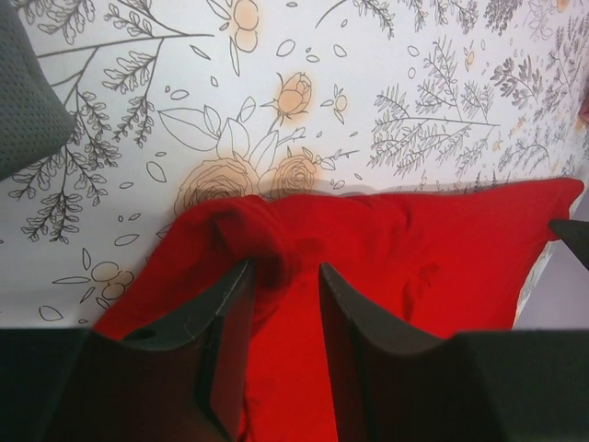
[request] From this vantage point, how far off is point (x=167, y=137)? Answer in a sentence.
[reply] That's 12.8 centimetres.
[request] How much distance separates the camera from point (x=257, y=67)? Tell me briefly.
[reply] 13.9 centimetres.
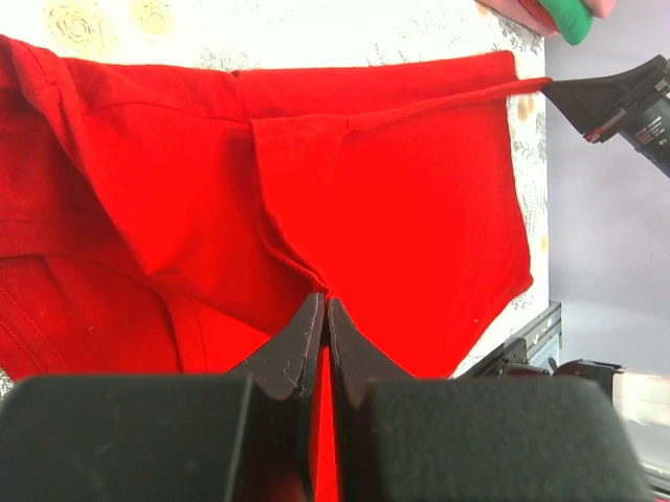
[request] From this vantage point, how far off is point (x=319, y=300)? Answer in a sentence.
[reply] That's 13.7 centimetres.
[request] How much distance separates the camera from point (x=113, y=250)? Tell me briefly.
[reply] 21.4 centimetres.
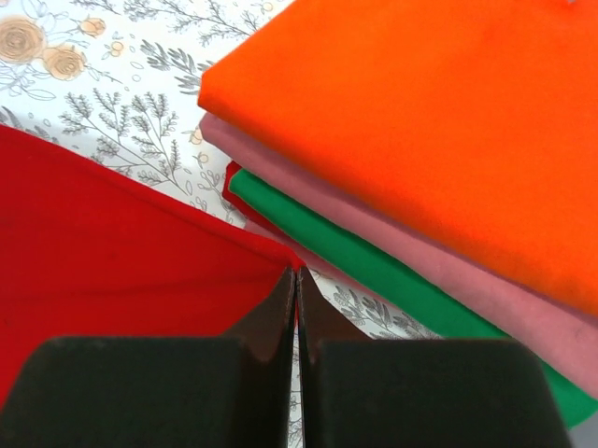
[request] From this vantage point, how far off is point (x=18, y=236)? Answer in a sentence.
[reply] That's 22.8 centimetres.
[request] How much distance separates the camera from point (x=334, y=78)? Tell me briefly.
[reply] 18.0 centimetres.
